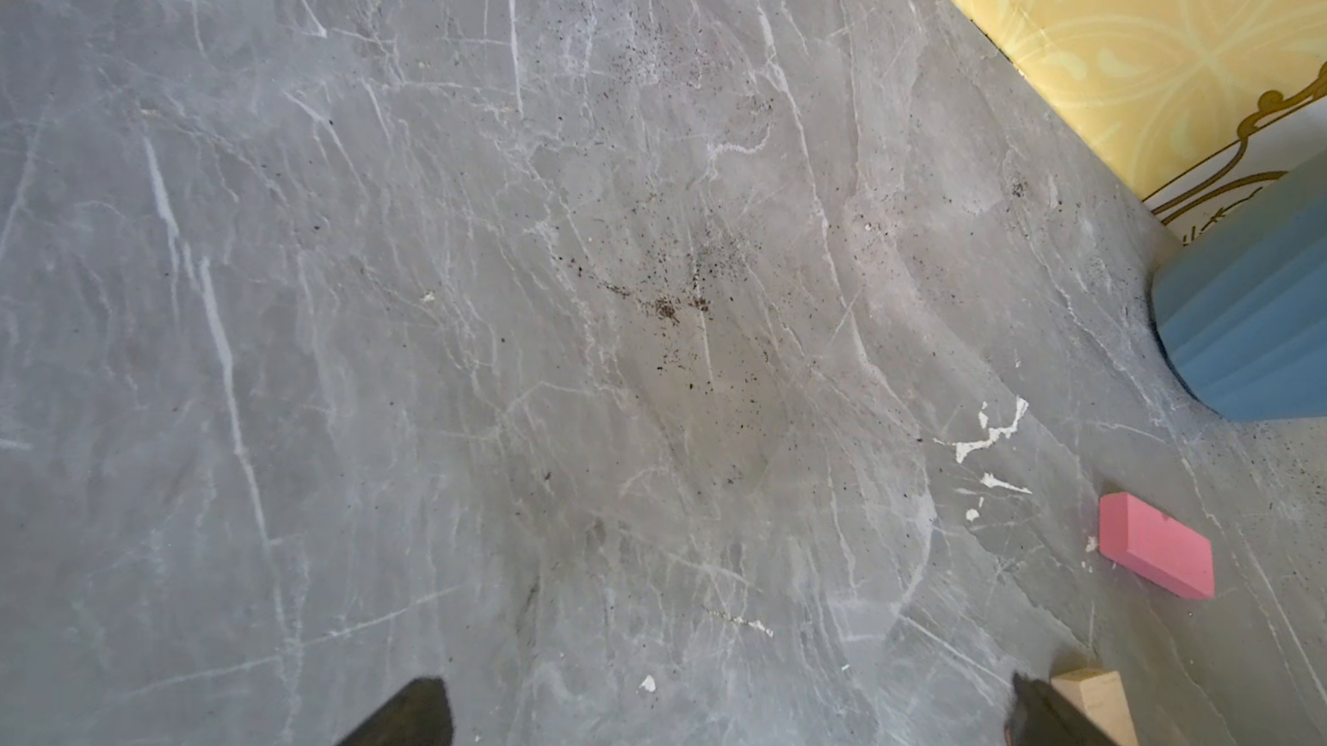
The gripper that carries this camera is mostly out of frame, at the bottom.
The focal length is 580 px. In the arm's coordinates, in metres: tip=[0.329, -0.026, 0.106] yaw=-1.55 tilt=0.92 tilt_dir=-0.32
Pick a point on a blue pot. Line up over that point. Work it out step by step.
Blue pot: pixel (1319, 313)
Spot straight below the gripper: (591, 674)
Error right in the image ≈ 0.322 m
Error up in the image ≈ 0.143 m
Image right, in the arm's axes = (cos(yaw), sin(yaw)) = (cos(-1.55), sin(-1.55)) = (0.021, -1.000)
Image up, in the arm's axes = (-sin(yaw), cos(yaw)) = (1.000, 0.021)
Move = error right * image right + error up * image up = 0.322 * (0.021, -1.000) + 0.143 * (1.000, 0.021) = (0.150, -0.319) m
Goal = tip + move = (0.329, -0.026) + (0.150, -0.319) = (0.479, -0.345) m
Distance to move = sqrt(0.150^2 + (-0.319)^2) = 0.353 m
Lined up already (within 0.02 m)? 0.353 >= 0.02, so no
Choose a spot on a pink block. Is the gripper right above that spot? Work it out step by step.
Pink block: pixel (1147, 539)
Spot straight below the gripper: (591, 674)
Error right in the image ≈ 0.256 m
Error up in the image ≈ 0.048 m
Image right, in the arm's axes = (cos(yaw), sin(yaw)) = (cos(-1.55), sin(-1.55)) = (0.021, -1.000)
Image up, in the arm's axes = (-sin(yaw), cos(yaw)) = (1.000, 0.021)
Move = error right * image right + error up * image up = 0.256 * (0.021, -1.000) + 0.048 * (1.000, 0.021) = (0.053, -0.255) m
Goal = tip + move = (0.329, -0.026) + (0.053, -0.255) = (0.382, -0.281) m
Distance to move = sqrt(0.053^2 + (-0.255)^2) = 0.260 m
Lined up (within 0.02 m)? 0.260 >= 0.02, so no
